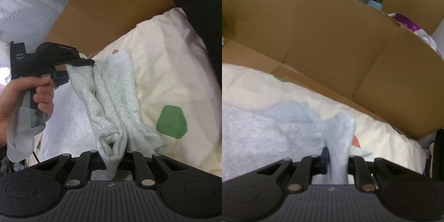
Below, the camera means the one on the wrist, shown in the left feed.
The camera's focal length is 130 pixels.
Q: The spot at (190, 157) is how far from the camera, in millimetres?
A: about 96 mm
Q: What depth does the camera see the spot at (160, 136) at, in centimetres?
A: about 13.2 cm
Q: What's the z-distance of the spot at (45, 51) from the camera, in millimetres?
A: about 181 mm
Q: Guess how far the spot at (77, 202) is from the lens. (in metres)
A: about 0.041 m
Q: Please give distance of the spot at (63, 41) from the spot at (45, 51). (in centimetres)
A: about 36.2 cm
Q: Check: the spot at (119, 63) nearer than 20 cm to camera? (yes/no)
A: no
